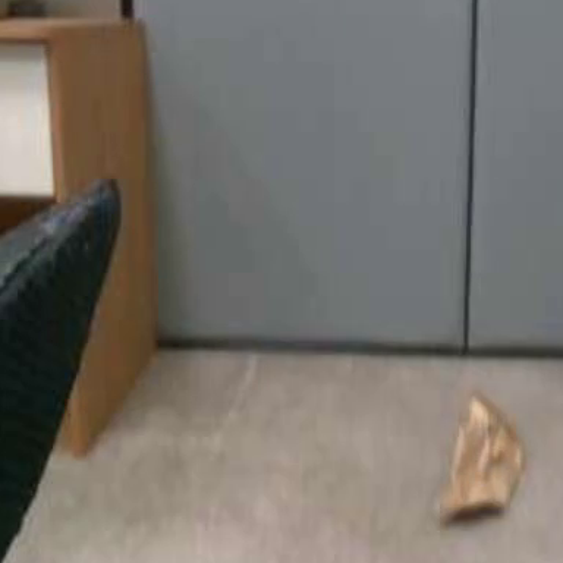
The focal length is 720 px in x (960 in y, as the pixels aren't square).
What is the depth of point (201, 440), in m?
1.01
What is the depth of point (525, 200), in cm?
119.3
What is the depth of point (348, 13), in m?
1.15
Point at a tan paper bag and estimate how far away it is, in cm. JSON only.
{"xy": [484, 461], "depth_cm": 93.0}
